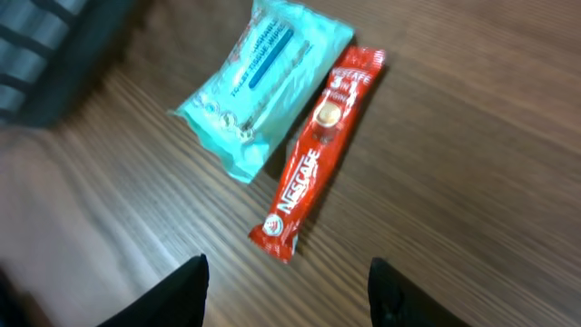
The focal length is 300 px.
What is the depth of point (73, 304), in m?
0.254
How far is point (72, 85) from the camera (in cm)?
28.7
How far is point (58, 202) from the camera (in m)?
0.279
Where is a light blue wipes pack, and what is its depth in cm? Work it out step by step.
Pixel: (241, 112)
Endpoints: (229, 57), (300, 108)
Apparent size = √((300 − 229)² + (108 − 57)²) = 87 px
Physical size ≈ 6.0 cm
Depth = focal length × physical size ÷ apparent size = 300 × 6.0 ÷ 87 = 20.7 cm
